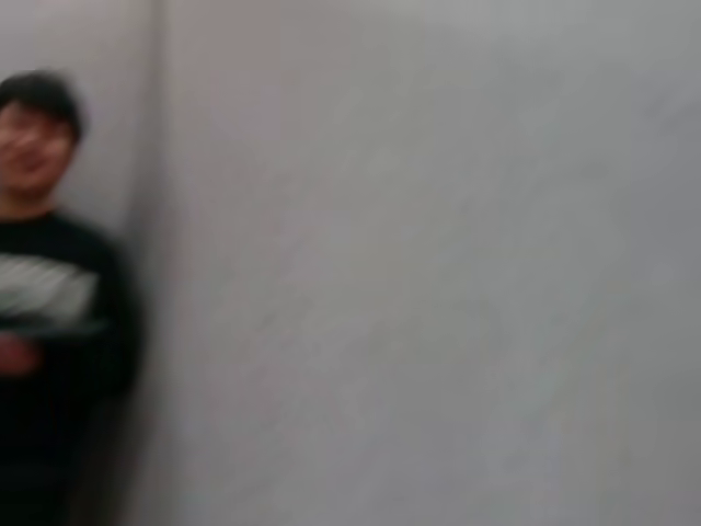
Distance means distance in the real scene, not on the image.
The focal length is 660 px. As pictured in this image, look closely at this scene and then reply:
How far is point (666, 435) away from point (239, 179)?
0.907m

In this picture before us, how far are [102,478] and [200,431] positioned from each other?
0.447 meters

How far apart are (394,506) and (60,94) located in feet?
3.198

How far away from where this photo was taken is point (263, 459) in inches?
40.80

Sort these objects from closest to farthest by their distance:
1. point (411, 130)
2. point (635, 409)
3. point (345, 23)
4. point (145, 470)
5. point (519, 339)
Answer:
1. point (635, 409)
2. point (519, 339)
3. point (411, 130)
4. point (345, 23)
5. point (145, 470)

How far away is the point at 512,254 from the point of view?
75.5 centimetres

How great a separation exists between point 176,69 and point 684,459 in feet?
4.640

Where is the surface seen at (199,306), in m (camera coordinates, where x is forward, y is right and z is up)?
(1.302, -0.310, -0.082)

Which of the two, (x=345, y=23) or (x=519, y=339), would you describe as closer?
(x=519, y=339)

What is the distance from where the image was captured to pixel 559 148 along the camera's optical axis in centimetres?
73.5

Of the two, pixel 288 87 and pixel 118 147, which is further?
pixel 118 147

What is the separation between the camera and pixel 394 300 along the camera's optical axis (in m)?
0.885

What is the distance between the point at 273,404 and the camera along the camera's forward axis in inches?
41.05

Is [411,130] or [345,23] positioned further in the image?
[345,23]

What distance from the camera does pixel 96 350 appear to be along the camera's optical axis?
4.238 feet

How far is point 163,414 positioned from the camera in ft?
4.356

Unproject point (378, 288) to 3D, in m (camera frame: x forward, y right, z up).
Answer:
(0.913, 0.028, -0.033)

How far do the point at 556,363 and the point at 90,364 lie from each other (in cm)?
93.9

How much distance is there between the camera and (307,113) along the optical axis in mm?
1136

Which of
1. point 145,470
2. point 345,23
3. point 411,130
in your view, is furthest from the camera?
point 145,470

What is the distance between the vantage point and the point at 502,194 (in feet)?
2.571

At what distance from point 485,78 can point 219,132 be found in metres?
0.706

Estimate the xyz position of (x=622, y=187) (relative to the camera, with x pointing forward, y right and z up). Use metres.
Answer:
(0.669, 0.265, 0.077)
